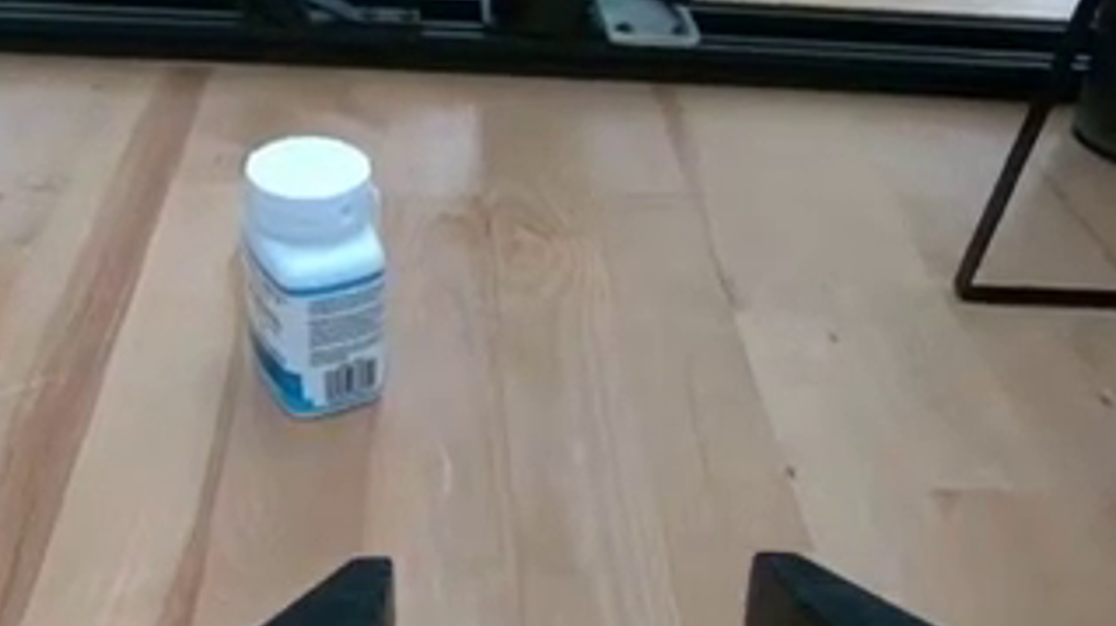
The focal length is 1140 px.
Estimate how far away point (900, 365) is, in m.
0.432
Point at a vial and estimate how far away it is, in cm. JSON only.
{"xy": [309, 190], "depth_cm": 34.9}
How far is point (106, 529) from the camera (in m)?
0.345
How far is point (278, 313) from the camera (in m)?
0.374
